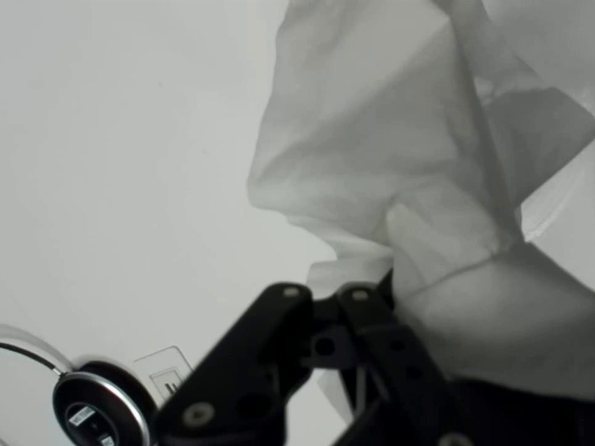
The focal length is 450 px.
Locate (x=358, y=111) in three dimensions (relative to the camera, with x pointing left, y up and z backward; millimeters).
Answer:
(-20, 36, -146)

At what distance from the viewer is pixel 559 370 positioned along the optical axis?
90mm

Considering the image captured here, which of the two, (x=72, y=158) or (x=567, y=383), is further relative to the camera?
(x=72, y=158)

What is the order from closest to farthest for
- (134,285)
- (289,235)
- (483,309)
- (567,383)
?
(567,383), (483,309), (289,235), (134,285)

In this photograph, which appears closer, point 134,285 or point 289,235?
point 289,235

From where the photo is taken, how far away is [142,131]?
0.425 m

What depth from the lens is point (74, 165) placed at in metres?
0.468

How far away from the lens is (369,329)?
0.101m

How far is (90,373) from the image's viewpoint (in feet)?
1.722

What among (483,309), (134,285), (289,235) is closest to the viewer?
(483,309)

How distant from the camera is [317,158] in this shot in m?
0.153

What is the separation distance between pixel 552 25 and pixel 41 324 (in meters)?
0.598

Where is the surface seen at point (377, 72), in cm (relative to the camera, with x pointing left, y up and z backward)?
(-2.6, 4.8, -14.3)

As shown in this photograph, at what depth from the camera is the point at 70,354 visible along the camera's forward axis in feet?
1.830

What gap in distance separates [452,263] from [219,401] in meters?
0.071

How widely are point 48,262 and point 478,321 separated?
1.730 ft

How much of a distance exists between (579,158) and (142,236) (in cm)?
38.9

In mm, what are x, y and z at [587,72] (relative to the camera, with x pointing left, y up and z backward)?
(-188, 98, -280)

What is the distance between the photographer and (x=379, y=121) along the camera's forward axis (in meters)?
0.144

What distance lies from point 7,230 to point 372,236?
20.30 inches

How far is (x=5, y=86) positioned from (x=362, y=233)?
45.7 cm

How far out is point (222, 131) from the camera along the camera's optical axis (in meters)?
0.394

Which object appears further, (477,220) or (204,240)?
(204,240)
